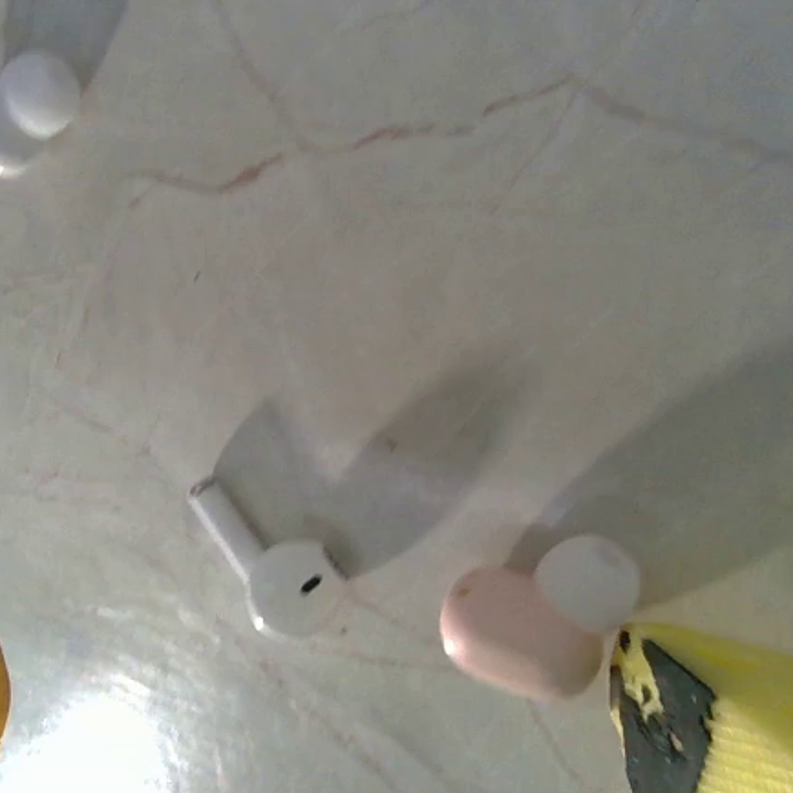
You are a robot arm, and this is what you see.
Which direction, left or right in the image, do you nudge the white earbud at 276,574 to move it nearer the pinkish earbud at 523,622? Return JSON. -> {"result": "right"}
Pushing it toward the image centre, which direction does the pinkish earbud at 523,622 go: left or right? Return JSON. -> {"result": "left"}
